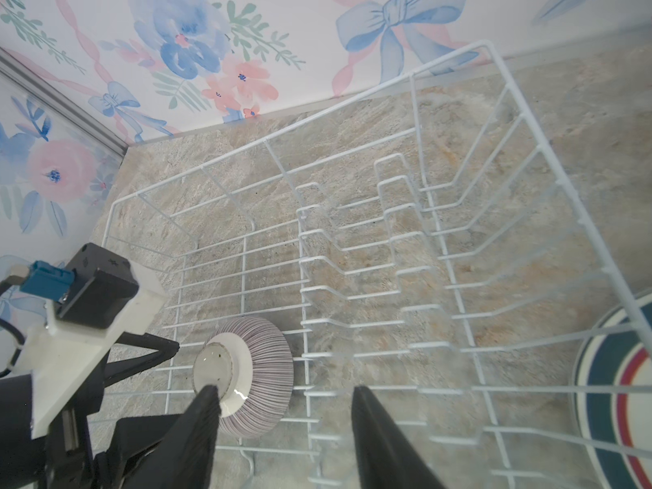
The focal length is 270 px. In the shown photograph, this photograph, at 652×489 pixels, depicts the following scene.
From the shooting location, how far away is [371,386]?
0.904ft

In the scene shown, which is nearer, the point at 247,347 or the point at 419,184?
the point at 247,347

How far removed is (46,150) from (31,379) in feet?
2.116

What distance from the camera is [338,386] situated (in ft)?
0.933

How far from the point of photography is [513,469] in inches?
9.01

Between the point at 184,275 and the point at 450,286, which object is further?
the point at 184,275

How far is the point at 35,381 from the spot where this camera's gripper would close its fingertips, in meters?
0.150

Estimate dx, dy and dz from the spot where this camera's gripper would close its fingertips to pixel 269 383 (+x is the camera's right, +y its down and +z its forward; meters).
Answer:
(-0.038, 0.070, 0.154)

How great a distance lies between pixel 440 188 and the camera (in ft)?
1.055

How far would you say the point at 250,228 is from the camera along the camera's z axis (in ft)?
1.292

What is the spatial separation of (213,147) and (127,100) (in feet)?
0.736

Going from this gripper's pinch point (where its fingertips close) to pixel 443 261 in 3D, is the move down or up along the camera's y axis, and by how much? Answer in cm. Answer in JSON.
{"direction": "up", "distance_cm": 3.4}

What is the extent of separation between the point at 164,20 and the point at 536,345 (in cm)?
56.7

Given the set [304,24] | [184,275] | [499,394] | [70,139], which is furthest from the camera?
[70,139]

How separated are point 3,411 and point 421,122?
437 millimetres

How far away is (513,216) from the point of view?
0.292 metres

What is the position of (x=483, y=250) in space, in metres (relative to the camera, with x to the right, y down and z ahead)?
(0.147, 0.005, 0.289)

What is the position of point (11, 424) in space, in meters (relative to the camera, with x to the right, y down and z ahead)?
(-0.166, 0.090, 0.120)

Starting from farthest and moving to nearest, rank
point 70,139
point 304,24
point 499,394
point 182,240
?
1. point 70,139
2. point 182,240
3. point 304,24
4. point 499,394

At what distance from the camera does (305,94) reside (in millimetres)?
453

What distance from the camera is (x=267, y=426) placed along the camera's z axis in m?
0.247

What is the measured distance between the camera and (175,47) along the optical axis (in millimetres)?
403

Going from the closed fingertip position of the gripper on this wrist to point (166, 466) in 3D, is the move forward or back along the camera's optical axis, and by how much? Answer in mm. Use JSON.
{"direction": "back", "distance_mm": 36}

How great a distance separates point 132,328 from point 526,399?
291mm

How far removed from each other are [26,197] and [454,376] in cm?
80.0

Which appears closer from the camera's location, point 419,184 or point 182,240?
point 419,184

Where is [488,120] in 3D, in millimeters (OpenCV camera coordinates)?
(174, -128, 332)
